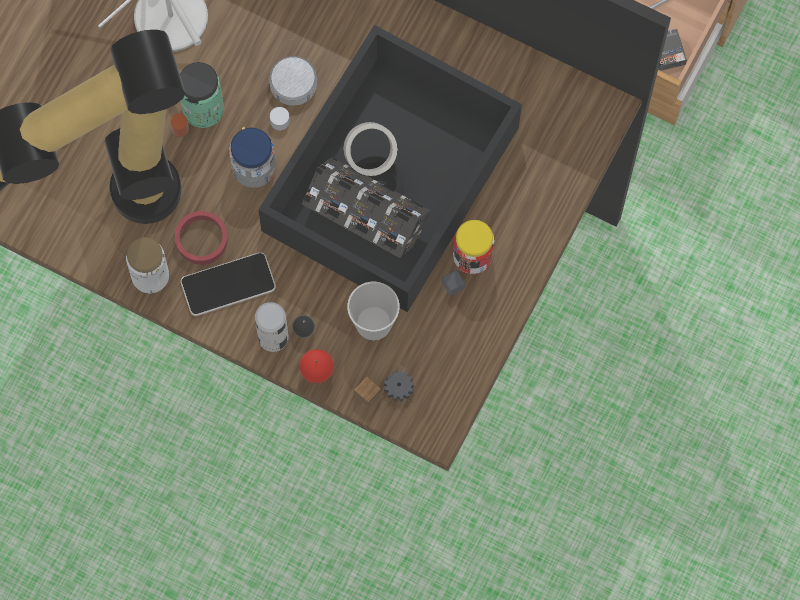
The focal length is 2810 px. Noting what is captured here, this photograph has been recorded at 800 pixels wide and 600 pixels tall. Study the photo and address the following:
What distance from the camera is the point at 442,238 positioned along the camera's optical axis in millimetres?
4882

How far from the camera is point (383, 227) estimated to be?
4895 millimetres

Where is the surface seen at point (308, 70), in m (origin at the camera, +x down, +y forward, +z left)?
(-0.412, 5.043, 0.164)

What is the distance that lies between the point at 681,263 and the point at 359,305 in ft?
3.428

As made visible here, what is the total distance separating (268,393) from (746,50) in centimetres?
123.6

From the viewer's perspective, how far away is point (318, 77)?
507.6 cm

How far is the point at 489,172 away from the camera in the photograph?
499.7 centimetres

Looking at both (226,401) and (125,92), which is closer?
(125,92)

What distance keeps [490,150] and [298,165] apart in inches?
13.29

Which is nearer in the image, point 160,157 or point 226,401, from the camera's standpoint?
point 160,157

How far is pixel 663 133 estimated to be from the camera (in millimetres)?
5813

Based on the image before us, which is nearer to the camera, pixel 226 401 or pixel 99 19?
pixel 99 19

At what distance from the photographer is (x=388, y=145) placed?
5.036 metres

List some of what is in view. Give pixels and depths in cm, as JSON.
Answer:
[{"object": "jar", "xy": [252, 157], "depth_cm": 491.2}]

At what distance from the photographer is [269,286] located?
195.01 inches

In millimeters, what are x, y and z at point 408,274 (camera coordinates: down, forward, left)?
(-45, 4966, -15)

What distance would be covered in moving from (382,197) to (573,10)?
0.463 m

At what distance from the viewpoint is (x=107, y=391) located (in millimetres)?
5649
